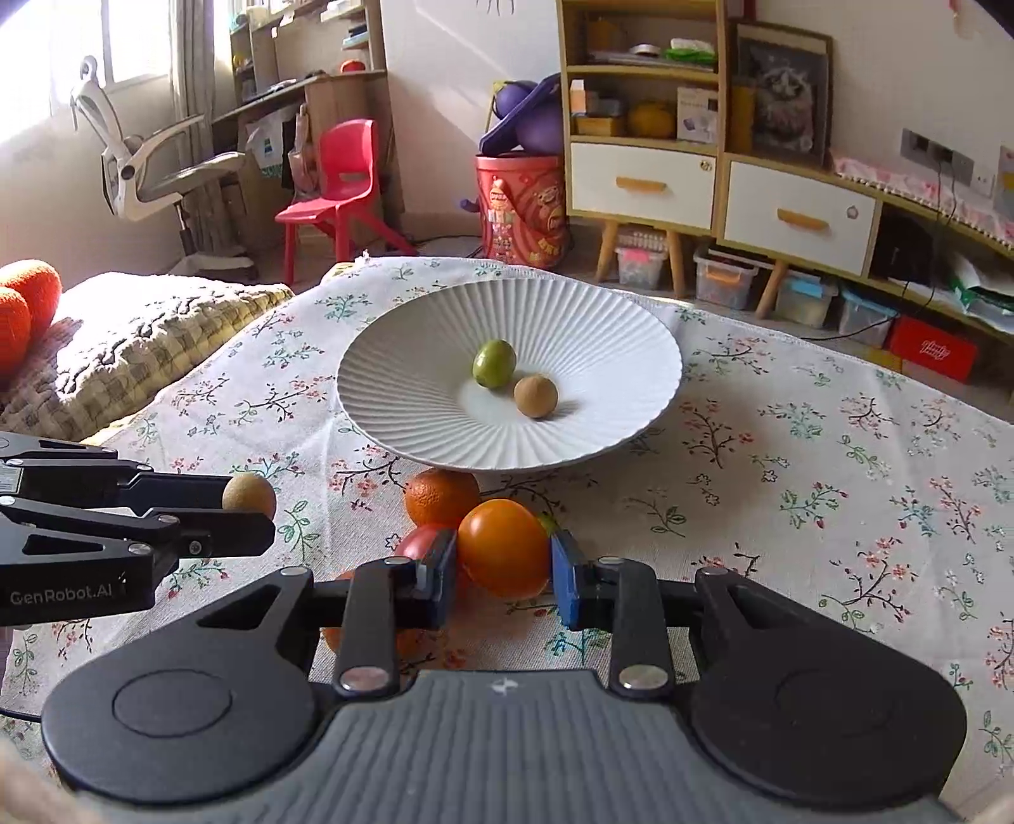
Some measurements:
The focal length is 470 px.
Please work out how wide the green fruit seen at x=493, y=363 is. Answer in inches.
1.1 inches

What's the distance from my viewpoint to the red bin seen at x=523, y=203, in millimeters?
1154 millimeters

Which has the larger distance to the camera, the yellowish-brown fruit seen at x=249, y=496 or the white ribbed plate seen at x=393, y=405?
the white ribbed plate

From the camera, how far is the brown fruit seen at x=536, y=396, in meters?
0.273 meters

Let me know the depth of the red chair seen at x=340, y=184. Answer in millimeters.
1341 millimeters

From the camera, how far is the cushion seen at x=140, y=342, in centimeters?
34.9 centimeters

